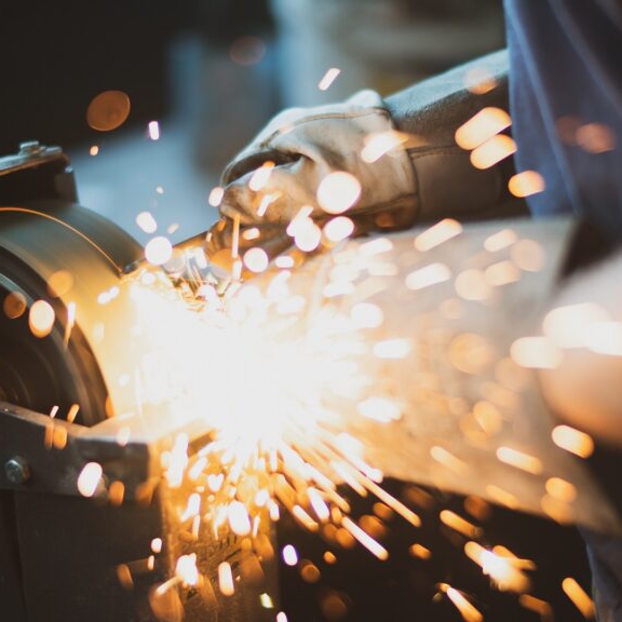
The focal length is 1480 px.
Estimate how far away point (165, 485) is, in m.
0.875
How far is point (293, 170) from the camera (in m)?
0.984
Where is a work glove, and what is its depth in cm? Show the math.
Pixel: (315, 163)
Endpoints: (222, 198), (404, 149)
Size in the image = √((404 − 222)² + (198 − 149)²) = 188 px
Real size ≈ 12.8 cm
Distance = focal length × real size ÷ size in the image = 1480 × 12.8 ÷ 188 = 100.8 cm
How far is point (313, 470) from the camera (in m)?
0.968
